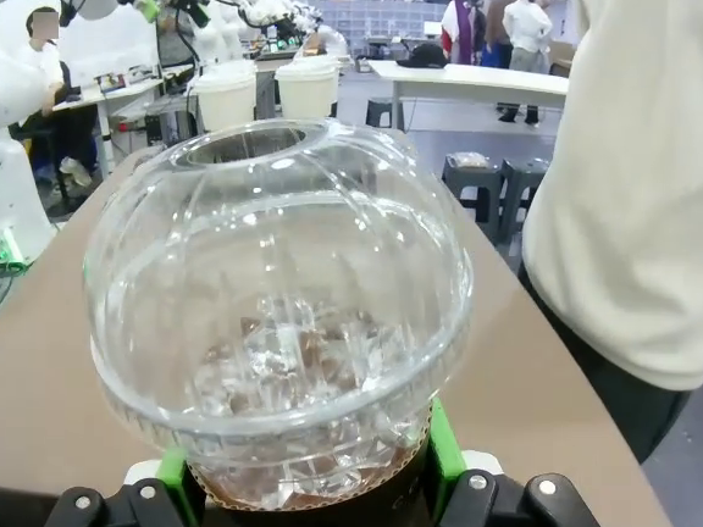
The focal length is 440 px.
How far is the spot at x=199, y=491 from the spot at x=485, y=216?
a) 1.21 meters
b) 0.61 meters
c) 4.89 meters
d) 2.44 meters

d

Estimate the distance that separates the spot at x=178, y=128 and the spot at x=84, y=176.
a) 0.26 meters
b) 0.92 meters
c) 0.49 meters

b

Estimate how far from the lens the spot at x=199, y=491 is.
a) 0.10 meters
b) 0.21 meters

a

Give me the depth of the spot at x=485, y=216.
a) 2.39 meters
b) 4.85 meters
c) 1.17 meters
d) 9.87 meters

a

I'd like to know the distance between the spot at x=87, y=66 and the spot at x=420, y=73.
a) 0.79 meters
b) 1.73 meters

b

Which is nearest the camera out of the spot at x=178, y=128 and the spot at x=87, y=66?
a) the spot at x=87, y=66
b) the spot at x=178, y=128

a

